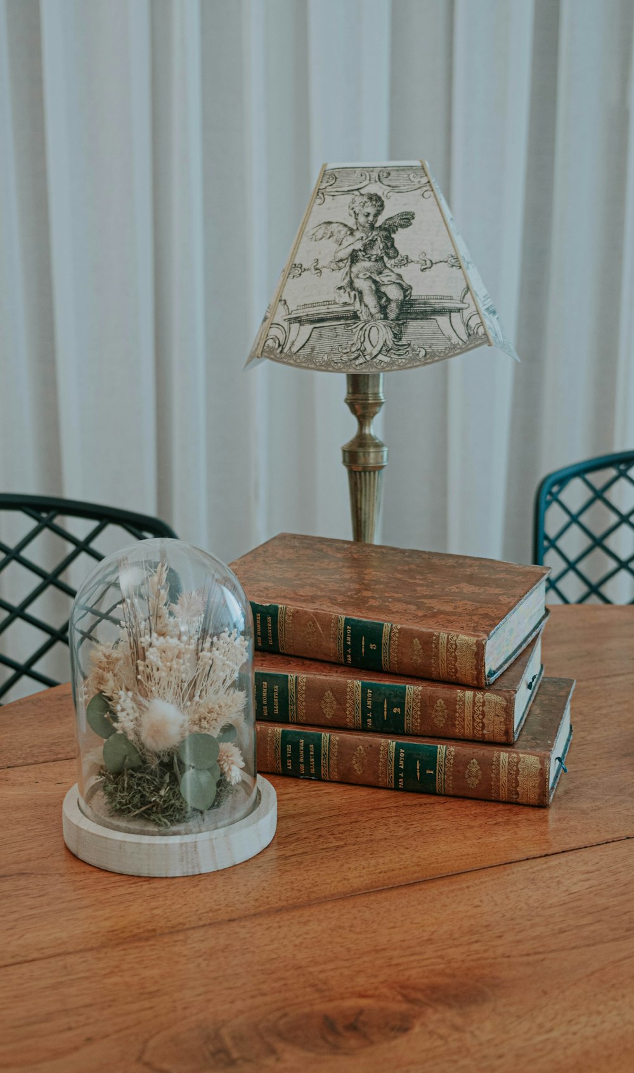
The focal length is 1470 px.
Prompt: How about the table lamp seen at <376, 299>, does it exceed 0.9 feet across?
Response: No.

Prompt: Which one is more in the foreground, the round wooden base seen at <172, 846> or the lamp stem seen at <365, 454>?
Response: The round wooden base.

Prompt: The glass cloche dome seen at <164, 691>: how long?
Response: Approximately 0.7 feet.

Prompt: the glass cloche dome seen at <164, 691> how wide
Response: Approximately 0.4 feet.

Prompt: ok so the round wooden base seen at <172, 846> or the leather bound book seen at <390, 606>, which is the big one
Response: The leather bound book.

